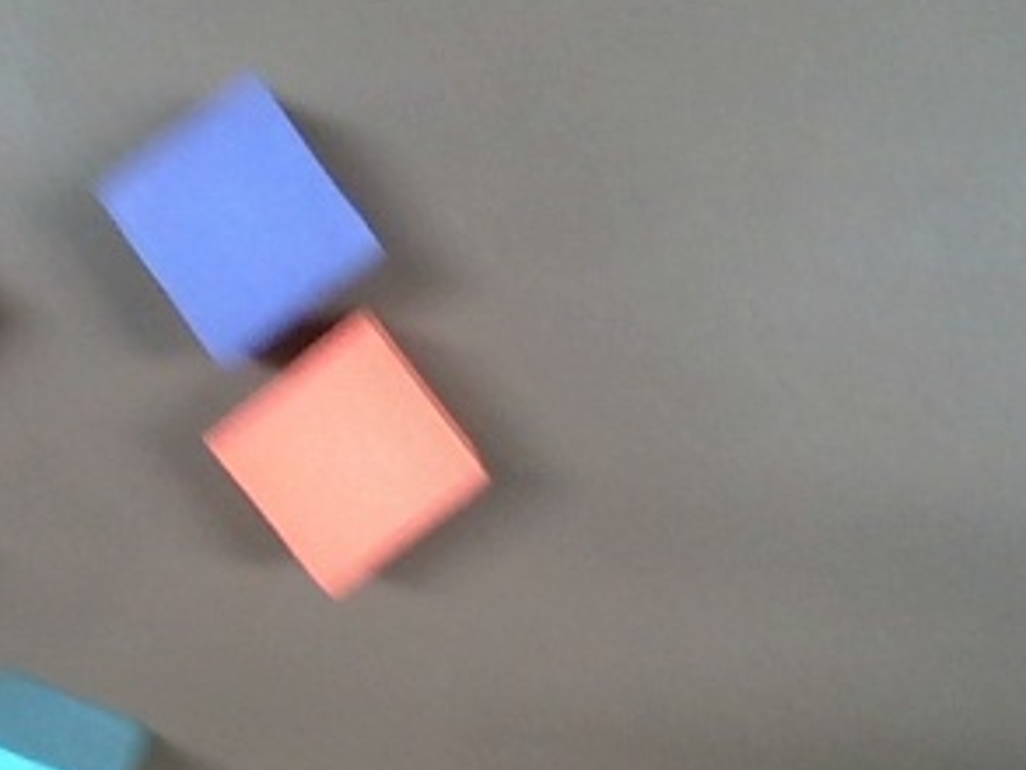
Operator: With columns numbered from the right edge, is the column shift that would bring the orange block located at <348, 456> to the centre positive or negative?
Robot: Negative.
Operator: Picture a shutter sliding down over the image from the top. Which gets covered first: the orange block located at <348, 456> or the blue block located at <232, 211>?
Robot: The blue block.
